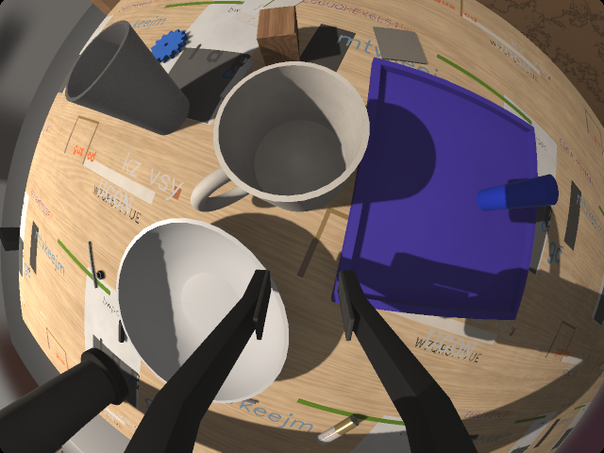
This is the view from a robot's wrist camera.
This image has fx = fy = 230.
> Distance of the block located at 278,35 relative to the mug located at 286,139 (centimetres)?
9.2 cm
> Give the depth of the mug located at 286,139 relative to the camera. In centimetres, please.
18.2 cm
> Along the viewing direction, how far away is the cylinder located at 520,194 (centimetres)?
11.5 cm
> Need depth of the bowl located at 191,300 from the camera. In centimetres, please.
18.8 cm
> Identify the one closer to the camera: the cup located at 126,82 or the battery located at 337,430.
the cup
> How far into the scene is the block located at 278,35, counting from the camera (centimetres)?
14.4 cm
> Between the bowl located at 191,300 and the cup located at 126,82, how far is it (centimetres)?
18.4 cm
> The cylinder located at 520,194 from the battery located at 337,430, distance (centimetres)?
26.7 cm
